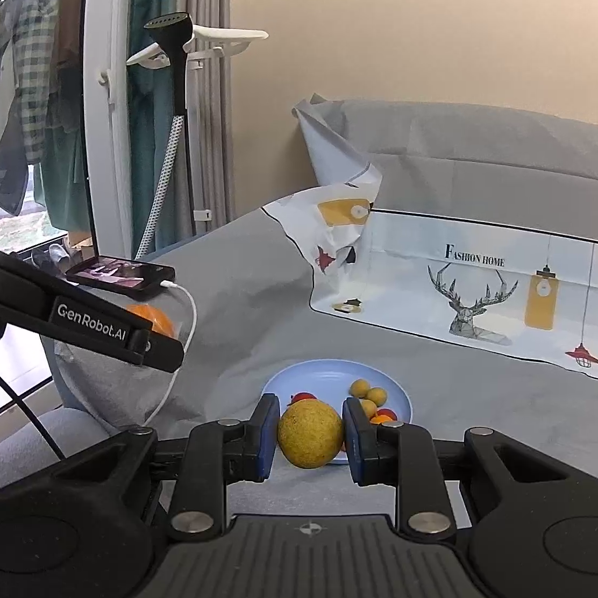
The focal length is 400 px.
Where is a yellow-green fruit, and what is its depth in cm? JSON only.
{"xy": [311, 433], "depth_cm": 12.0}
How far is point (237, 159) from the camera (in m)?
1.197
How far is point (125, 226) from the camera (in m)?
1.151
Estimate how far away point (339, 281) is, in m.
0.868
